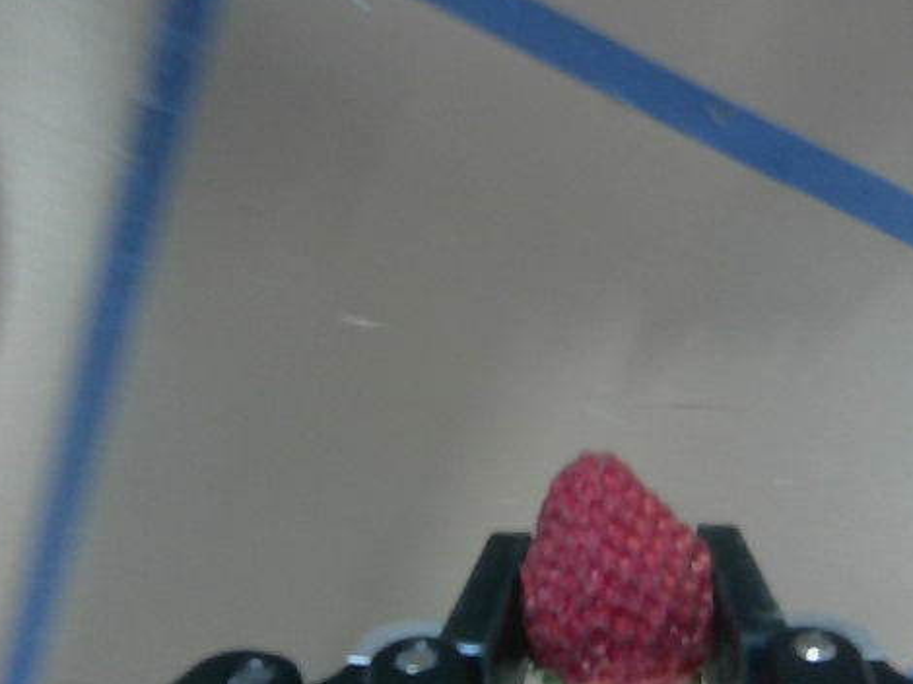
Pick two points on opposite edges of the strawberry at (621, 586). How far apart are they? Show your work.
True size ≈ 2.7 cm
Edge pixels: (523, 586), (711, 586)
Size in the image = 711 - 523 = 188 px
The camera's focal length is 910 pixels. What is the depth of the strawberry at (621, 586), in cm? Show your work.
Depth = focal length * true size / size in the image = 910 * 2.7 / 188 = 13.1 cm
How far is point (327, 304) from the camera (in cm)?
18.6
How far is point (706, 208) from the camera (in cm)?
18.1
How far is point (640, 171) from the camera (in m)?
0.18
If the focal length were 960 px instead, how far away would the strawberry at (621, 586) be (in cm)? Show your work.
Depth = focal length * true size / size in the image = 960 * 2.7 / 188 = 13.8 cm
